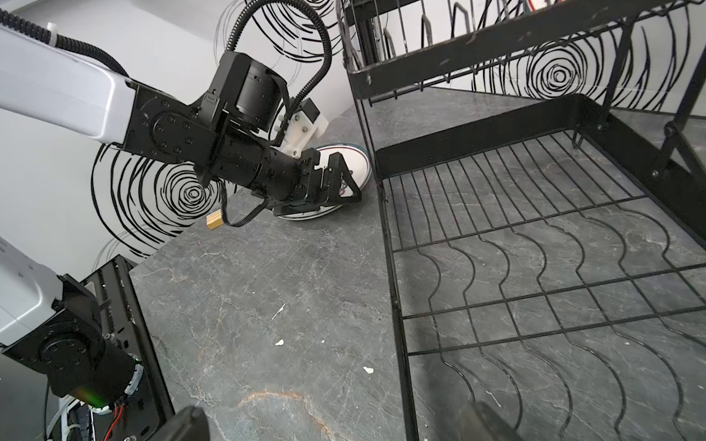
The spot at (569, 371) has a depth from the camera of 270mm.
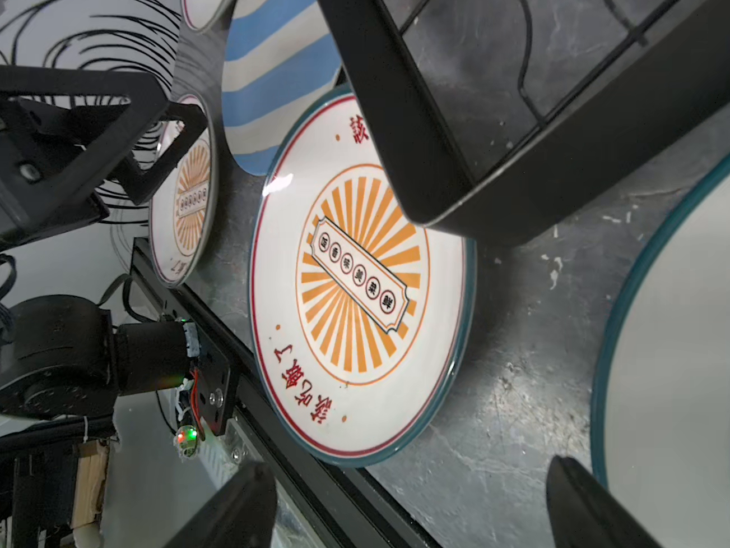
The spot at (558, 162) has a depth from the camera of 88mm.
